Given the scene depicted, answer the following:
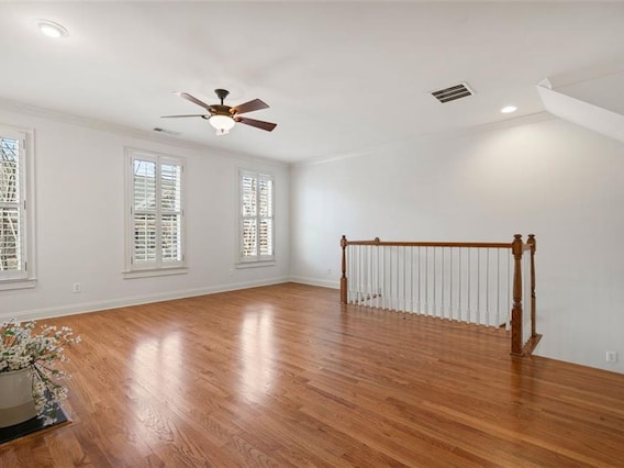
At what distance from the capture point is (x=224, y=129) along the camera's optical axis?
379cm

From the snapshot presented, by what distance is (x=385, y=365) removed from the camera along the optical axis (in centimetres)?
295

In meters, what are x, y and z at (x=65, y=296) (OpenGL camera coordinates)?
(-3.68, -0.93, -4.96)

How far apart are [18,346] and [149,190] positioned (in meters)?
4.09

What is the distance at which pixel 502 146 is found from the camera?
478cm

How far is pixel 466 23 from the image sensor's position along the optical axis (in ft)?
8.34

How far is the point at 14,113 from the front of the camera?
454 cm

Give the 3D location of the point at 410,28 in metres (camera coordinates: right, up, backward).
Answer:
(0.82, 1.72, -2.63)

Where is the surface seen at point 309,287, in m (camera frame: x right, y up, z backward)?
(-0.05, -1.21, -7.27)

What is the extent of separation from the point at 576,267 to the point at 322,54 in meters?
4.21

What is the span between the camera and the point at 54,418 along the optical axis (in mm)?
2204

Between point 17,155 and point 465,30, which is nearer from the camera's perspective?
point 465,30

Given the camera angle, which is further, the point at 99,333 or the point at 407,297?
the point at 407,297

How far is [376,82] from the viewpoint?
3.60 metres

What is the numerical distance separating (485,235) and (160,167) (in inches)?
226

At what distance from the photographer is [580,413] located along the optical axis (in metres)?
2.09

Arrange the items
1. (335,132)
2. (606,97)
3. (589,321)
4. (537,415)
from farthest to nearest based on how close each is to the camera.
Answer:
(335,132)
(589,321)
(606,97)
(537,415)

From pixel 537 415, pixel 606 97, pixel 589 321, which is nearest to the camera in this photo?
pixel 537 415

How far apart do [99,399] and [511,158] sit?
18.5ft

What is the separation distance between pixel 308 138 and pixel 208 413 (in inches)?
190

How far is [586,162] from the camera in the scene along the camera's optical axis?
13.2ft

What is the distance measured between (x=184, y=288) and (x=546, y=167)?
6.38 m

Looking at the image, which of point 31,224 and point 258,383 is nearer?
point 258,383
